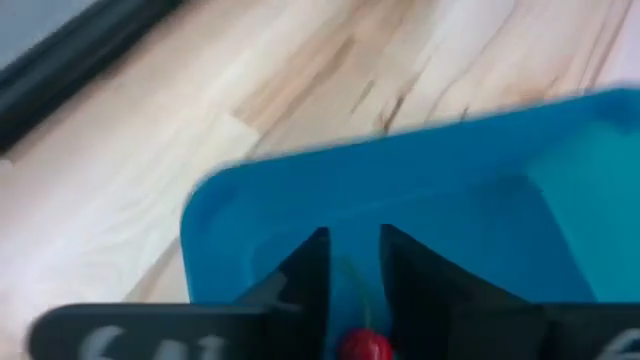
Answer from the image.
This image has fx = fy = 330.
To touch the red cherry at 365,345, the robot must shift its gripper one centimetre right, five centimetres down and zero centimetres forward.
